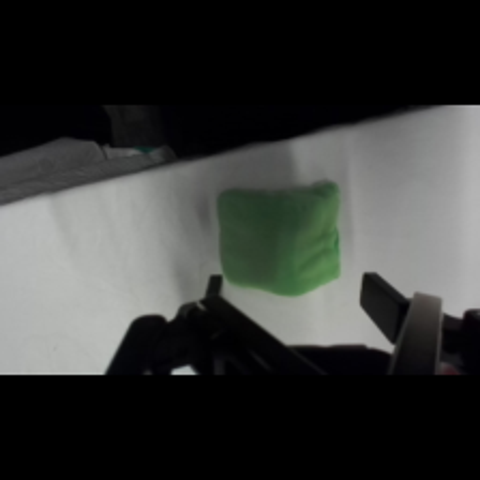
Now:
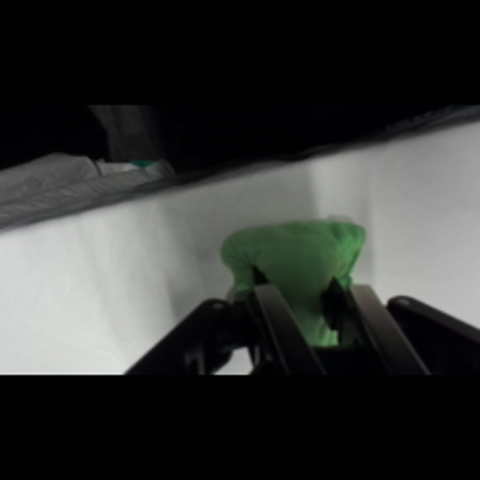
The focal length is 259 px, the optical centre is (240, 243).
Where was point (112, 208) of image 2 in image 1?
[131, 176]
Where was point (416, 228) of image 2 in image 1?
[380, 196]
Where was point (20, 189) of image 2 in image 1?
[34, 170]
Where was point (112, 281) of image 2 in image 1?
[131, 237]
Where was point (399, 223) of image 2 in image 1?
[366, 192]
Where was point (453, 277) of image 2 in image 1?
[410, 238]
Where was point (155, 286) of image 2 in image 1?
[165, 241]
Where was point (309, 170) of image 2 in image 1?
[290, 147]
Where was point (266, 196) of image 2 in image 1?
[257, 167]
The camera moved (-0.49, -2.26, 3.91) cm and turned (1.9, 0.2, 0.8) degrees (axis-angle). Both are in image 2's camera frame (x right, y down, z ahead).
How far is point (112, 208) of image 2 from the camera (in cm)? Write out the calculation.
In image 1: (131, 176)
Lens distortion: small
Corrected for the turn = (131, 176) rotated by (-1.9, -0.2, -0.8) degrees = (130, 187)
Parallax in y = 187 - 208 = -21 px
Pixels from centre = 187 - 243 = -56 px
Depth = (focal length × move down - pixels from centre × move ahead) / parallax = (259 × (-2.26) - (-56) × 3.91) / (-21) = (-585.34 - (-218.96)) / (-21) = -366.38 / (-21) = 17.4 cm
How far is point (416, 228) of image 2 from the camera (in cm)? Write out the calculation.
In image 1: (380, 196)
Lens distortion: small
Corrected for the turn = (380, 196) rotated by (-1.9, -0.2, -0.8) degrees = (377, 203)
Parallax in x = 377 - 416 = -39 px
Pixels from centre = 377 - 240 = 137 px
Depth = (focal length × move right - pixels from centre × move ahead) / parallax = (259 × (-0.49) - 137 × 3.91) / (-39) = (-126.91 - 535.67) / (-39) = -662.58 / (-39) = 17.0 cm
